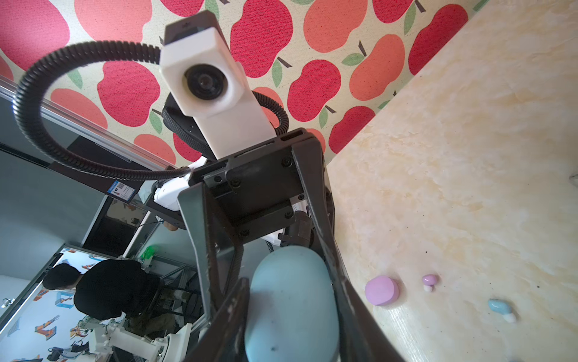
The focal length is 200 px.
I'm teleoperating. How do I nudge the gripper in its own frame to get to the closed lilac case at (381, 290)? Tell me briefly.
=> Should be 16 cm right, 25 cm down and 18 cm forward.
